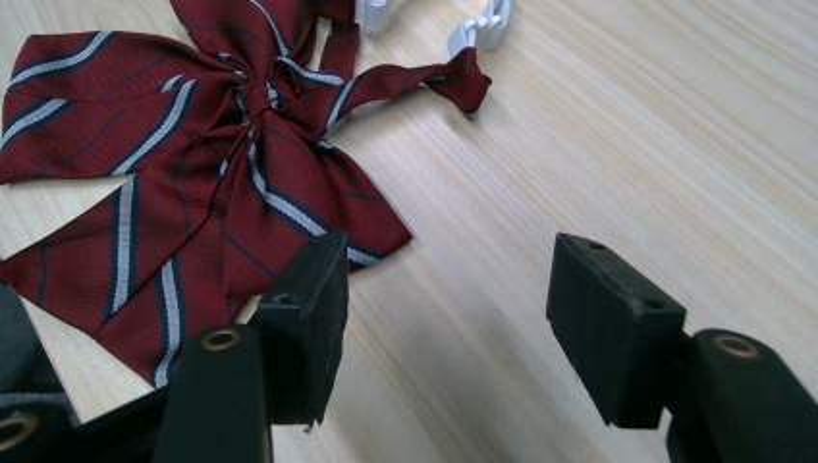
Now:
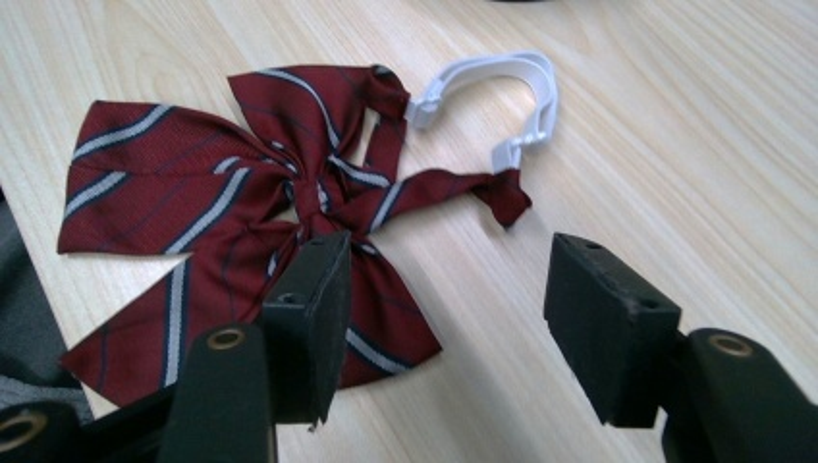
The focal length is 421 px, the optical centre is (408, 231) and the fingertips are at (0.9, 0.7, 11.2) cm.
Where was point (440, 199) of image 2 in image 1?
[396, 92]
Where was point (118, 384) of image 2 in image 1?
[61, 298]
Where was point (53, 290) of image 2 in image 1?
out of view
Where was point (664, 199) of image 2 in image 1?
[632, 80]
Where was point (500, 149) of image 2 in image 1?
[454, 36]
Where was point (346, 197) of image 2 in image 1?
[297, 94]
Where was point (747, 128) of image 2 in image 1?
[709, 7]
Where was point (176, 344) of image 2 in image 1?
[126, 257]
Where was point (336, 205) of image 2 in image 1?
[287, 101]
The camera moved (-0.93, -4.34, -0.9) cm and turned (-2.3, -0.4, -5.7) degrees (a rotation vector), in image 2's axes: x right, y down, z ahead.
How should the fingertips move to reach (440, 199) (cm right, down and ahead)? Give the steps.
Same point in image 1: (396, 92)
Lens distortion: small
Without the rotation = (396, 92) rotated by (2.3, 0.4, 5.7) degrees = (414, 73)
Parallax in y = 73 − 199 = -126 px
Pixels from centre = 73 − 231 = -158 px
Depth = (focal length × move down − pixels from centre × move ahead) / parallax = (421 × (-4.34) − (-158) × (-0.9)) / (-126) = (-1827.14 − 142.2) / (-126) = -1969.34 / (-126) = 15.6 cm
Right of the camera = (x − centre x) × depth / focal length = (440 − 408) × 15.6 / 421 = 1.2 cm
Down from the camera = (y − centre y) × depth / focal length = (199 − 231) × 15.6 / 421 = -1.2 cm
From the fingertips = (right, down, depth) − fingertips = (1.2, -1.2, 15.6) − (0.9, 0.7, 11.2) = (0.3, -1.9, 4.4) cm
Between the fingers? no
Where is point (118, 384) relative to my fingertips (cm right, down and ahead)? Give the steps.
Same point in image 1: (61, 298)
Lens distortion: small
Without the rotation = (61, 298) rotated by (2.3, 0.4, 5.7) degrees = (63, 246)
Parallax in y = 246 − 384 = -138 px
Pixels from centre = 246 − 231 = 15 px
Depth = (focal length × move down − pixels from centre × move ahead) / parallax = (421 × (-4.34) − 15 × (-0.9)) / (-138) = (-1827.14 − (-13.5)) / (-138) = -1813.64 / (-138) = 13.1 cm
Right of the camera = (x − centre x) × depth / focal length = (118 − 408) × 13.1 / 421 = -9.0 cm
Down from the camera = (y − centre y) × depth / focal length = (384 − 231) × 13.1 / 421 = 4.8 cm
From the fingertips = (right, down, depth) − fingertips = (-9.0, 4.8, 13.1) − (0.9, 0.7, 11.2) = (-9.9, 4.1, 1.9) cm
Between the fingers? no
